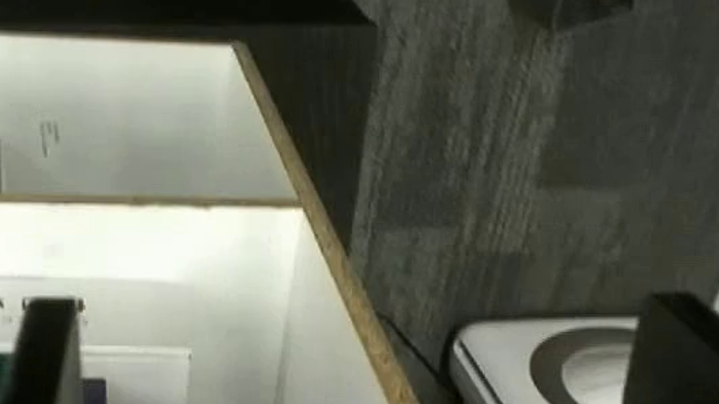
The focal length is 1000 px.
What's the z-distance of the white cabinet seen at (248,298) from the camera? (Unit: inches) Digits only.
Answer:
19.4
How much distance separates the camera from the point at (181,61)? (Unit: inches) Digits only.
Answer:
27.5
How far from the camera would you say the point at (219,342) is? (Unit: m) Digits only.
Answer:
0.497
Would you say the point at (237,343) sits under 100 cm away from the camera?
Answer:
yes
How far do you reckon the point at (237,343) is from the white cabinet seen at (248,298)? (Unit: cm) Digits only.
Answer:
2.6
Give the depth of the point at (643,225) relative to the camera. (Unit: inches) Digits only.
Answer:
52.6
